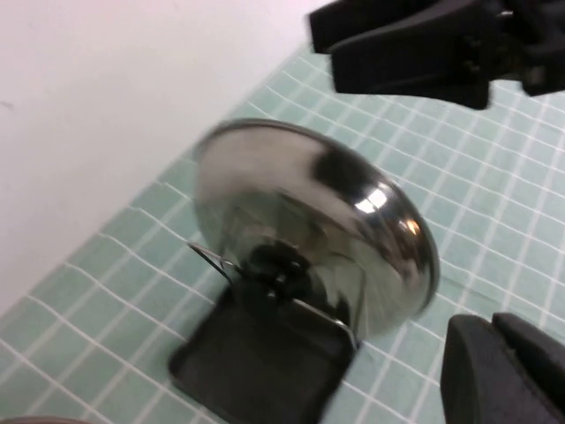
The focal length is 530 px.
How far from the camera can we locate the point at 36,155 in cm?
46.5

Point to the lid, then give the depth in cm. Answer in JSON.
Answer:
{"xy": [353, 213], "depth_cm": 35.4}

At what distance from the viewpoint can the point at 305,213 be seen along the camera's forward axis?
36.9 centimetres

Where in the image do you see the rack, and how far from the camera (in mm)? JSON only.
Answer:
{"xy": [257, 372], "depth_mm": 498}

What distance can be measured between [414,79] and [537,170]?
1.792 feet

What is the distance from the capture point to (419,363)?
1.684 ft

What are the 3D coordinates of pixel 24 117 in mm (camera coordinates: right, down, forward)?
(-207, -82, 436)

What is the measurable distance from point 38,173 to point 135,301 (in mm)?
156

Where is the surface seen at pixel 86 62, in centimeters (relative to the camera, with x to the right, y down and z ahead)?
(-16.9, -13.7, 46.9)

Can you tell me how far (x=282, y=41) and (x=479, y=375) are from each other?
0.763 metres

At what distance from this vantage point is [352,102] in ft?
2.591

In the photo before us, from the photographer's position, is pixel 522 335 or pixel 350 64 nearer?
pixel 522 335

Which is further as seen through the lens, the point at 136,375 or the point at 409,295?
the point at 136,375

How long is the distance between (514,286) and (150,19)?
465 millimetres

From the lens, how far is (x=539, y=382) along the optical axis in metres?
0.088

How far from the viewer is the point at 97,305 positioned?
538mm

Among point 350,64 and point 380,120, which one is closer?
point 350,64

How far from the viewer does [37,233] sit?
0.511 meters

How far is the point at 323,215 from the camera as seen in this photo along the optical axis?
0.363 m
